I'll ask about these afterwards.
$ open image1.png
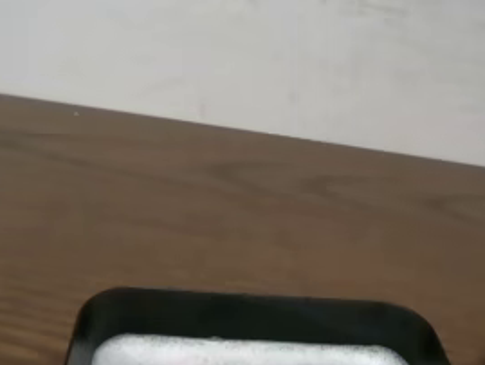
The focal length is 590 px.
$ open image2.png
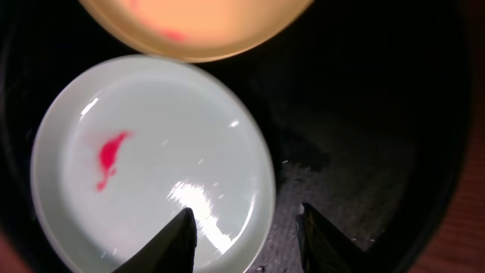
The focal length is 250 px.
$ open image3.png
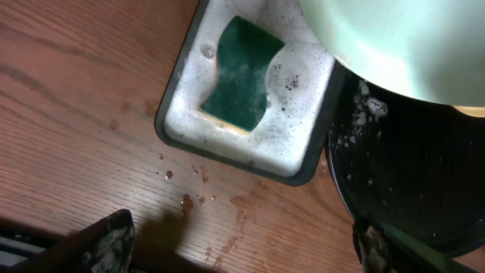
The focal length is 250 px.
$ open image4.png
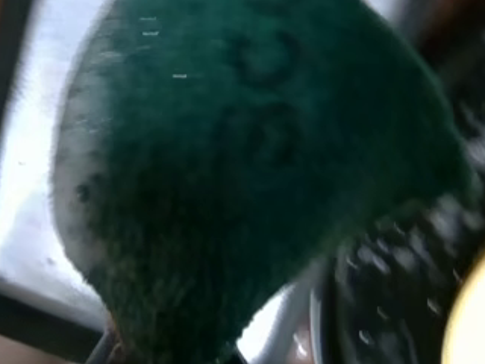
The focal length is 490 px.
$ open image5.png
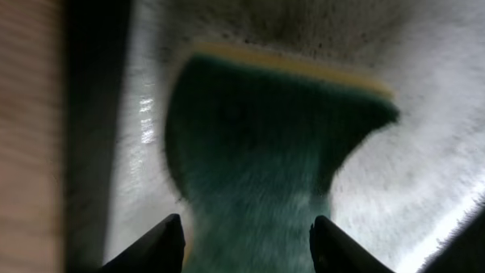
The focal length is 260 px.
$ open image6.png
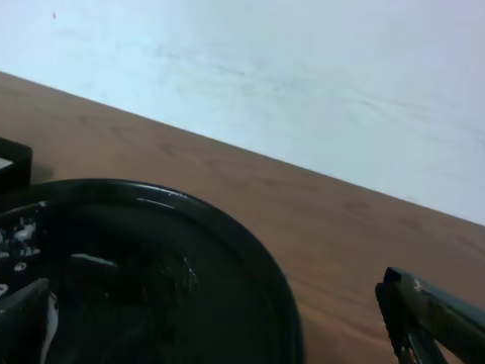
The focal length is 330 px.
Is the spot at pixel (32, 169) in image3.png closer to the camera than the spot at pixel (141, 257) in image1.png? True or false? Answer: True
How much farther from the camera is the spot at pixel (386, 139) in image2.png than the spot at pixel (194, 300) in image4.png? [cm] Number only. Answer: 9.5
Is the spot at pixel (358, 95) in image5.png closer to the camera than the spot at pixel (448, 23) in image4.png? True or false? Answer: True
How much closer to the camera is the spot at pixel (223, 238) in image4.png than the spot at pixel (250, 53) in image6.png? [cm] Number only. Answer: 50.1
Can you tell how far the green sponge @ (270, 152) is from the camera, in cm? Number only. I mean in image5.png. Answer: 11.2
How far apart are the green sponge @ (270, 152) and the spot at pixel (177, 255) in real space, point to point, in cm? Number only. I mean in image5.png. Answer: 5.3
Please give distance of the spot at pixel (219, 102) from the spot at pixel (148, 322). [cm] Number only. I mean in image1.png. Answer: 33.3
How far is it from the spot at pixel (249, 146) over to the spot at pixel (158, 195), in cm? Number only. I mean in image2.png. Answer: 8.3
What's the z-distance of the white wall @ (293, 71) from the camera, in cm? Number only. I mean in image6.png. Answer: 56.2
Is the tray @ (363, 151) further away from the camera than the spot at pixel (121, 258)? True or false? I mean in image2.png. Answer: False
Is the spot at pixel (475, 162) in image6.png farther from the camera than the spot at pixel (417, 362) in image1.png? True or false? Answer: True
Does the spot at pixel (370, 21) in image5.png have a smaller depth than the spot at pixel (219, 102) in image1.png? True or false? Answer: True
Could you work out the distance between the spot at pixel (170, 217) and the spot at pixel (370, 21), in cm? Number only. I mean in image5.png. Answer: 9.4
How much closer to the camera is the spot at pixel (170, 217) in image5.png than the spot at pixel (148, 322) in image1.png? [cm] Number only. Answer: 22.1
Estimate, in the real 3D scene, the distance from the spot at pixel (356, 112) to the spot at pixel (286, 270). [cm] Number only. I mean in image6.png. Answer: 31.2
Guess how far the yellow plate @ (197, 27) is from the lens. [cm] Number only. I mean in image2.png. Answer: 16.8
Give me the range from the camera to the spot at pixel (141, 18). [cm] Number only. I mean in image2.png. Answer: 17.1
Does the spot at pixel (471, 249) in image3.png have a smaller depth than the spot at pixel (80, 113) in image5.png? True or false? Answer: False
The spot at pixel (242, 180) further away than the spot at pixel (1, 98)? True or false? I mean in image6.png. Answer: False
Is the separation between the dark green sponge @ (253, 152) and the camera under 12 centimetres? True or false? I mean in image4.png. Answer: True
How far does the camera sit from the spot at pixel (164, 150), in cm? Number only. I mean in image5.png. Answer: 11.5
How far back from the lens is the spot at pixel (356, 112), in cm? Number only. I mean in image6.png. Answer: 55.5
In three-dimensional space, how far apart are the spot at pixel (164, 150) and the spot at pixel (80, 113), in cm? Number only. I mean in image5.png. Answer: 3.7
